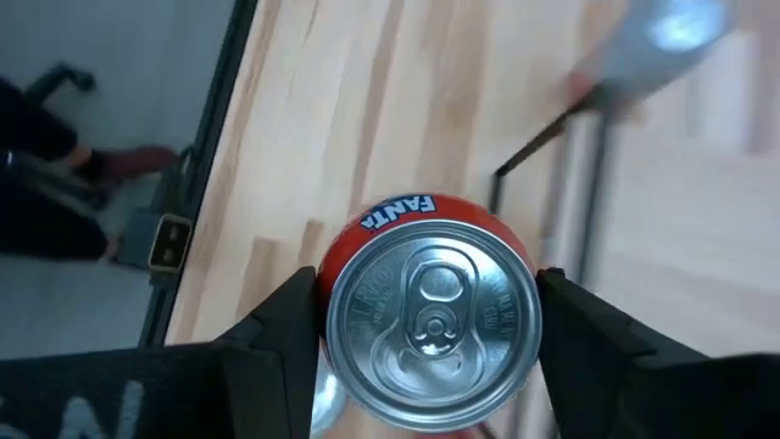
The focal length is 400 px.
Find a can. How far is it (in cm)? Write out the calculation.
Location: (429, 296)
Edge pixels: (324, 327), (537, 298)
Size in the image = √((537 − 324)² + (327 − 298)²) = 215 px
True size ≈ 5.2 cm
Distance = focal length × true size / size in the image = 400 × 5.2 / 215 = 9.7 cm
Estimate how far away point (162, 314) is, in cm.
34.0
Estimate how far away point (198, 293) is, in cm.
34.5
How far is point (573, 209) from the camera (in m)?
0.218
